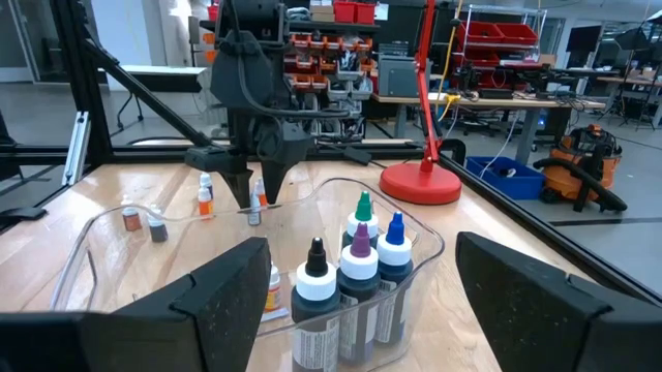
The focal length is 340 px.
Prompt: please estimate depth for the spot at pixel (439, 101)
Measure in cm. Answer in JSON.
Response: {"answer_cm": 226}

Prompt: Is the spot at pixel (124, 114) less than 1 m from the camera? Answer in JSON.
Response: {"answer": false}

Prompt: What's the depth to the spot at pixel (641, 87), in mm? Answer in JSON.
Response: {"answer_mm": 4869}

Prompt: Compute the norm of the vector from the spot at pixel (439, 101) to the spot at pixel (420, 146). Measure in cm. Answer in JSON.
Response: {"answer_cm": 159}

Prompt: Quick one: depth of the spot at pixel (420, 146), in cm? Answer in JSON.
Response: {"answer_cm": 83}

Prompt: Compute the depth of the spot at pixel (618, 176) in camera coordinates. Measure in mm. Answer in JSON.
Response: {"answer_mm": 3276}

